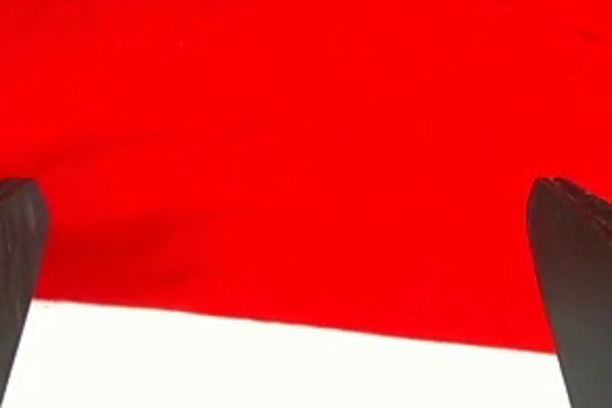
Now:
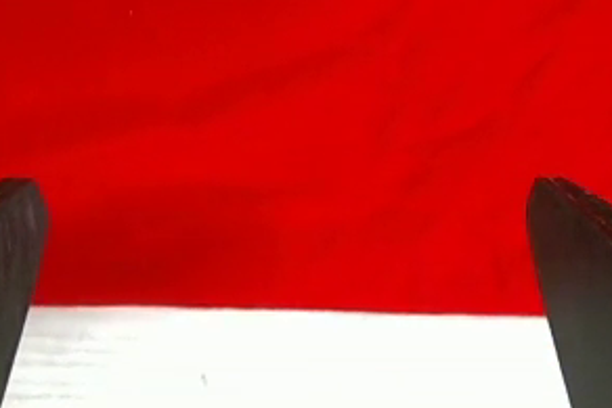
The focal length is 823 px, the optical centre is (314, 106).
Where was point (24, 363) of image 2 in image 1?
[63, 357]
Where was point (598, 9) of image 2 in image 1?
out of view
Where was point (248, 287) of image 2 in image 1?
[270, 304]
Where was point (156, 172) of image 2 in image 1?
[195, 192]
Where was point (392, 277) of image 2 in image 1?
[405, 305]
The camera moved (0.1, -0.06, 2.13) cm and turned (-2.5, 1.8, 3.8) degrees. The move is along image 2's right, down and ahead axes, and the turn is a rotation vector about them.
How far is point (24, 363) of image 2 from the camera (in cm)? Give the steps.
Same point in image 1: (63, 357)
Lens distortion: small
With the camera's turn undone = (63, 357) rotated by (2.5, -1.8, -3.8) degrees = (54, 337)
Shift in x = 54 - 24 = 30 px
Pixels from centre = 54 - 314 = -260 px
Depth = (focal length * move right - pixels from centre * move ahead) / shift = (823 * 0.1 - (-260) * 2.13) / 30 = (82.3 - (-553.8)) / 30 = 636.1 / 30 = 21.2 cm
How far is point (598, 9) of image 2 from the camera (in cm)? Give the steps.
Same point in image 1: out of view, so can't triangulate
Estimated depth: about 27.4 cm
